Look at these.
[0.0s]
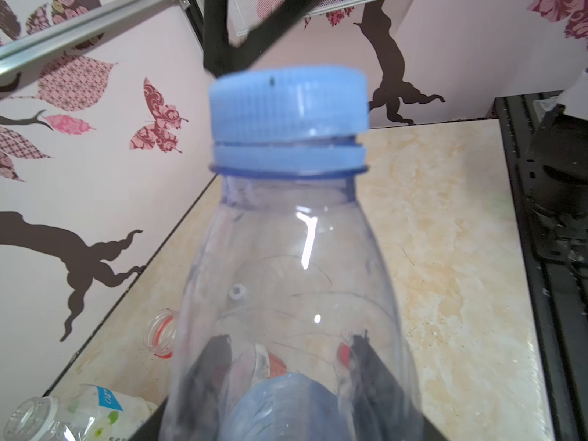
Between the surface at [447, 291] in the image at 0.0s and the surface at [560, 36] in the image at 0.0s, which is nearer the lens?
surface at [447, 291] in the image at 0.0s

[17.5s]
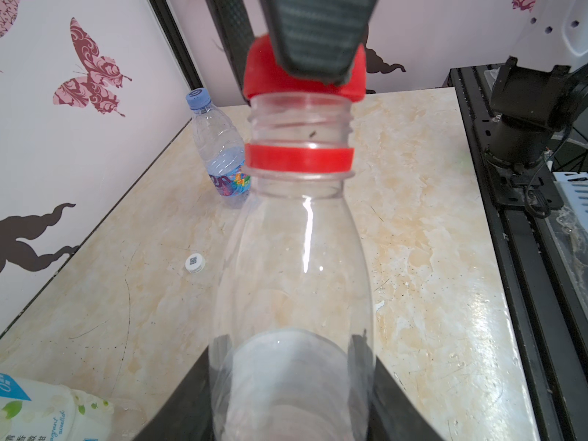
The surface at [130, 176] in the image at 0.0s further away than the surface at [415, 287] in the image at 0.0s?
Yep.

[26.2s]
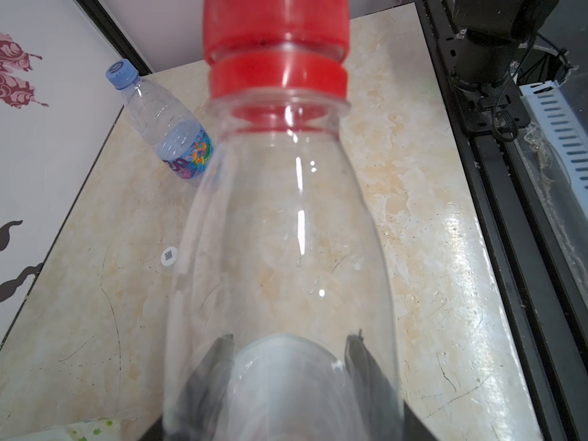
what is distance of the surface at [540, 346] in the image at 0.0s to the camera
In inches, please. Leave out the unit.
11.7

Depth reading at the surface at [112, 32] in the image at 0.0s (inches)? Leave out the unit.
20.4

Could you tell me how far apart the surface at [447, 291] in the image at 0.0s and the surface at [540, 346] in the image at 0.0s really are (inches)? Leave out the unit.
3.9

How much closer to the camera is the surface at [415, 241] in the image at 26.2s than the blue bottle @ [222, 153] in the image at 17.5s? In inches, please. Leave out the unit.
3.1

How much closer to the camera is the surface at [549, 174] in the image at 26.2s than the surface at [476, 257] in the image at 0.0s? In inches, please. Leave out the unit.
3.2

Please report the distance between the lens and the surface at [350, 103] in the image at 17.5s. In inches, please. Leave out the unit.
2.4

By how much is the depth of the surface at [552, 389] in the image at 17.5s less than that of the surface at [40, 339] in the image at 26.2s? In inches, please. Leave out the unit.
5.4

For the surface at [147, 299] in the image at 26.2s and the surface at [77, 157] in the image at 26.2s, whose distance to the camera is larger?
surface at [77, 157] in the image at 26.2s

